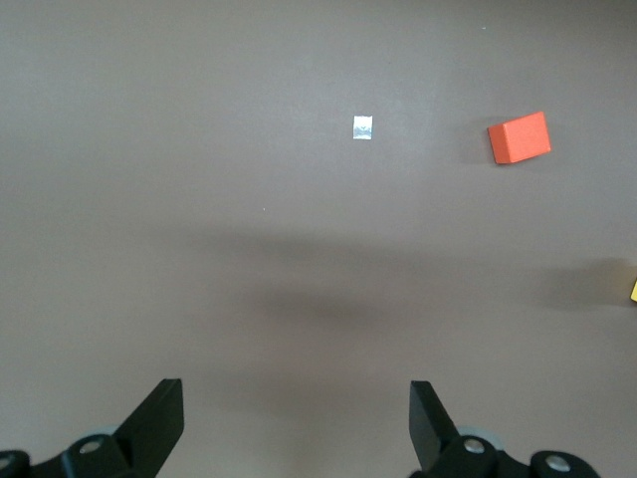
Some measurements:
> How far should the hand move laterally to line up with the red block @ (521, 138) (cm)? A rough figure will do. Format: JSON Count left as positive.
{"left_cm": -25}
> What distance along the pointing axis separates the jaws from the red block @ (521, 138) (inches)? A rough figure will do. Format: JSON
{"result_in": 12}
